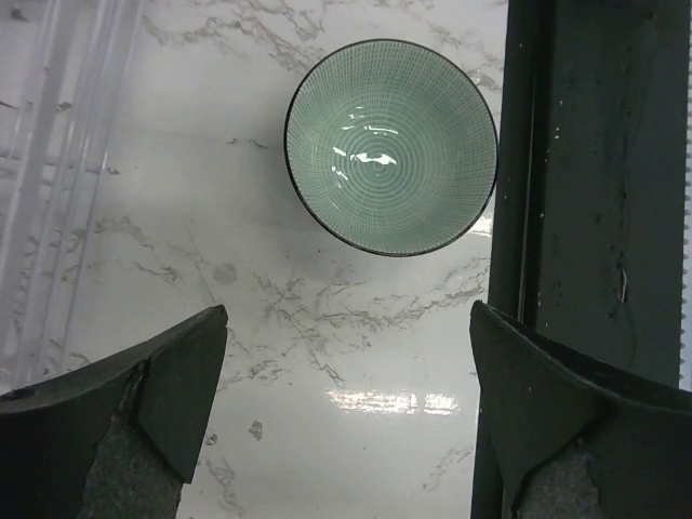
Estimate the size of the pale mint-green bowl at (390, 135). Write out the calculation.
Actual span ≈ 11.1 cm
Opposite edges: (390, 40), (390, 255)
Apparent span = 255 - 40 = 215 px
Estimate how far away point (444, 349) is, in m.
0.27
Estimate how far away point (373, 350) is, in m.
0.26
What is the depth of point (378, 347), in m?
0.26
